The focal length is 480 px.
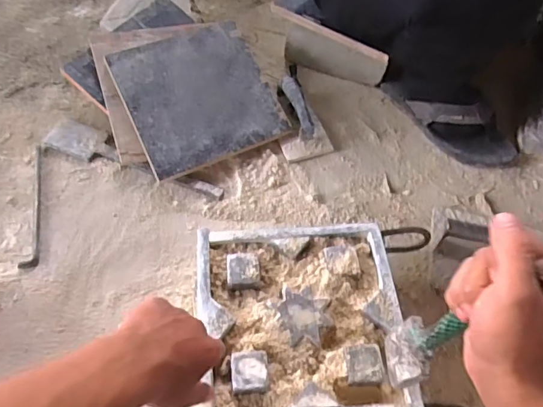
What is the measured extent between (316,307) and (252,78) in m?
0.47

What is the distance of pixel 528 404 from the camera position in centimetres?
30.3

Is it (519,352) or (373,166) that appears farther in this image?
(373,166)

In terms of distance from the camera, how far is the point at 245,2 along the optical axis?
43.22 inches

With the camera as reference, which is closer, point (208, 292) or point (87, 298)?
point (208, 292)

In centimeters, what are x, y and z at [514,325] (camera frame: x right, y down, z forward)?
(14.9, 7.5, 30.0)

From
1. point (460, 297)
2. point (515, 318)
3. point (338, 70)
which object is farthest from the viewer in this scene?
point (338, 70)

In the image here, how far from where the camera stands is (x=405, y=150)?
33.60 inches

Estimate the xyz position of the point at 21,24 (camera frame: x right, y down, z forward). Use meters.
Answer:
(-0.541, -0.386, 1.025)

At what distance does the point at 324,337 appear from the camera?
0.54m

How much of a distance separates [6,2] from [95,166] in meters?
0.56

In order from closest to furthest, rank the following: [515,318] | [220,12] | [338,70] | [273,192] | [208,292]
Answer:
[515,318]
[208,292]
[273,192]
[338,70]
[220,12]

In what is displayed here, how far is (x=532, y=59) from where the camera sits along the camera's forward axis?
0.94 metres

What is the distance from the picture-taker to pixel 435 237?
742mm

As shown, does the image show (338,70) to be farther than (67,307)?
Yes

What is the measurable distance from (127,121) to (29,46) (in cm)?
36.3

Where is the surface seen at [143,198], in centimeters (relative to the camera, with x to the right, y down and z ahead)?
(-21.0, -0.8, 78.2)

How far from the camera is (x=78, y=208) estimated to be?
768 mm

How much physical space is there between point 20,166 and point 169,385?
59.4 cm

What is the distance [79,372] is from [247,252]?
0.32m

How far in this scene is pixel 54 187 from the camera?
786 mm

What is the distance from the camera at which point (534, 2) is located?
0.49 m

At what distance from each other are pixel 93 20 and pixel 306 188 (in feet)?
2.07
